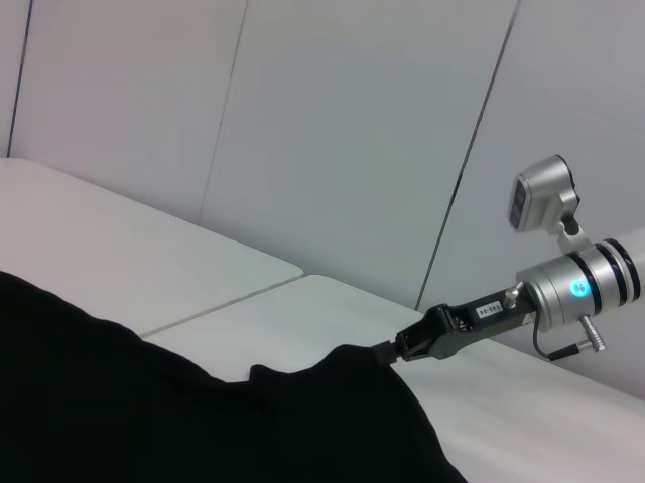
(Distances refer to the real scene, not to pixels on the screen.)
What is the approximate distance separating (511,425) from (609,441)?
0.110 metres

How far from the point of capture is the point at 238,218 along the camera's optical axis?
0.985m

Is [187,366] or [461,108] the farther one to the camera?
[461,108]

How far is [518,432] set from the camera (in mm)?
583

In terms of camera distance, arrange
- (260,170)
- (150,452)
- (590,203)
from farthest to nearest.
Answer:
(260,170)
(590,203)
(150,452)

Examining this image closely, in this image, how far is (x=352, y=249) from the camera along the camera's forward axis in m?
0.927

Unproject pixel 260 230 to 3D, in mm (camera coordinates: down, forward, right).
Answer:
(-23, 975, -88)

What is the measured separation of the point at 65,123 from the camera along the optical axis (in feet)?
3.462

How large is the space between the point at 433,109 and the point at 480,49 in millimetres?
96

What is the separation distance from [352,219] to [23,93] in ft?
2.024

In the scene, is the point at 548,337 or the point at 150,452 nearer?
the point at 150,452

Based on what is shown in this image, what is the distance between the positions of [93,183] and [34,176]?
93 millimetres

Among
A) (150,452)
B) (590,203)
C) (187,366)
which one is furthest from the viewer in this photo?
(590,203)

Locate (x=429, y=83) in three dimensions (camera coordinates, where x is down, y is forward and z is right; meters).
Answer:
(-0.225, 0.855, 0.158)

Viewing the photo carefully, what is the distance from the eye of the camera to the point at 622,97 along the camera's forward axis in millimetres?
778

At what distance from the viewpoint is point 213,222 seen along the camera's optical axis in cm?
100.1

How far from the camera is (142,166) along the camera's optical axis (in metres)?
1.026

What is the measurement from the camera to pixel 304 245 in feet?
3.125

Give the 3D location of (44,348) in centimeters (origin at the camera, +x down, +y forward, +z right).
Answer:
(8.1, 48.5, -21.2)

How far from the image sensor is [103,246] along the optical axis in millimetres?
781

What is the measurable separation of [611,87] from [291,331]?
0.506 m

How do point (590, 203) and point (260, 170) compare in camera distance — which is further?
point (260, 170)

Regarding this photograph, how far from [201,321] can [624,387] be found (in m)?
0.553
